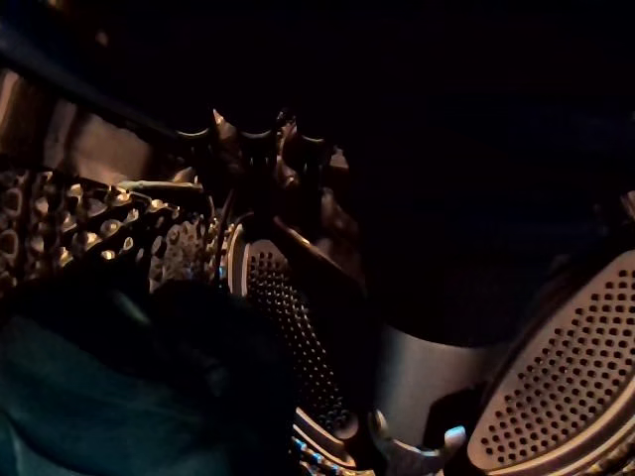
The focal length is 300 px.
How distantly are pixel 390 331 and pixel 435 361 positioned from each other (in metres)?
0.017

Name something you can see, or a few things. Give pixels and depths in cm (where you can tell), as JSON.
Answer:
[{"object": "teal cloth", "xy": [88, 397]}, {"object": "perforated drum wall", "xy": [567, 376], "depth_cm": 30.1}]

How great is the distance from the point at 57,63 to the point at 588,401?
18.24 inches

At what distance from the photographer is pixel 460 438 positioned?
110 millimetres

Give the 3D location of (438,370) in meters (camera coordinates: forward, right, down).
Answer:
(0.098, 0.037, 0.040)

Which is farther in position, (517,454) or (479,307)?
(517,454)

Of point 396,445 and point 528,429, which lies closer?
point 396,445

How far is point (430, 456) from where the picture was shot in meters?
0.111

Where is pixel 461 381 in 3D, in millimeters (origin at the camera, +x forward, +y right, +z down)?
(98, 45, 43)

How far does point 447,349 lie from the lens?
0.095 m

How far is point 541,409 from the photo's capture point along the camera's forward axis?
309mm

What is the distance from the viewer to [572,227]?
0.213ft

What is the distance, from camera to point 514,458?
1.036ft

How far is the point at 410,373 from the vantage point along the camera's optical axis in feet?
0.336

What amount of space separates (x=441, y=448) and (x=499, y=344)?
50 millimetres

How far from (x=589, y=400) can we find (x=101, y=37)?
446mm

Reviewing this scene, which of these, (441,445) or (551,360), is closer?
(441,445)

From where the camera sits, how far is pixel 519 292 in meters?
0.079
